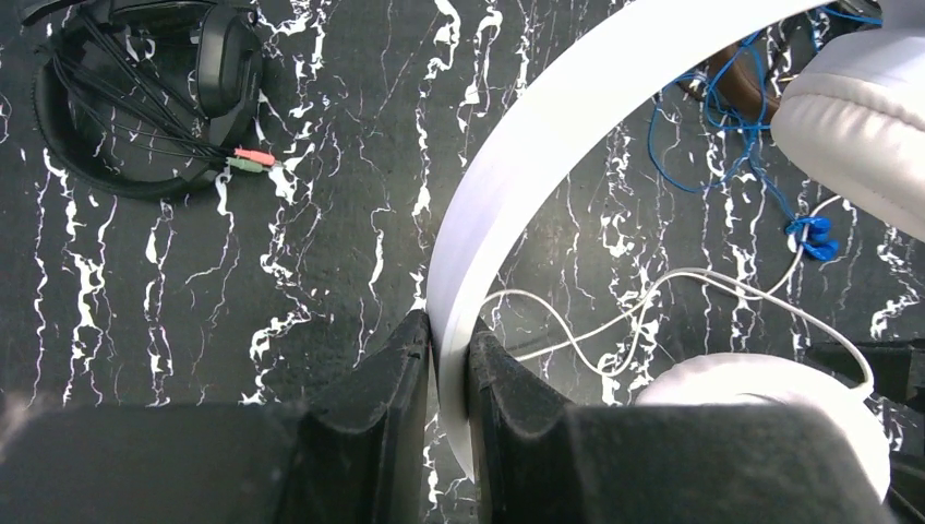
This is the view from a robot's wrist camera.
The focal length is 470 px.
Question: In a left-to-right scan of the image, is the white headphones @ column 849, row 119 met before or after the midpoint?
Answer: after

Question: Suppose the lens faces south horizontally: is the white headphones @ column 849, row 119 more to the west or east of the image centre?
Answer: west

Question: If the camera had to dodge the black headphones @ column 229, row 60, which way should it dodge, right or left?
Answer: right

